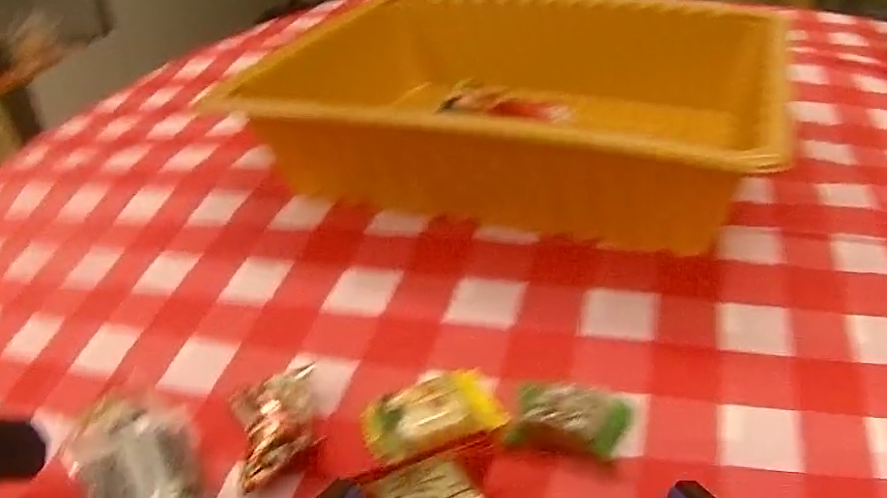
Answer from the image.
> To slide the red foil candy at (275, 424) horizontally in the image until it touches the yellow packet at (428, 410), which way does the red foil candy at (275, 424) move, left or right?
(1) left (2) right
(2) right
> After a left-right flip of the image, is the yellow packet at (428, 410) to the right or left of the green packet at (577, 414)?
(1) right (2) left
(1) right
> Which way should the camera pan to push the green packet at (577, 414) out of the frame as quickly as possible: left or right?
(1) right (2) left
(2) left
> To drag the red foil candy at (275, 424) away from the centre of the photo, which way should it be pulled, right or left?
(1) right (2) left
(2) left
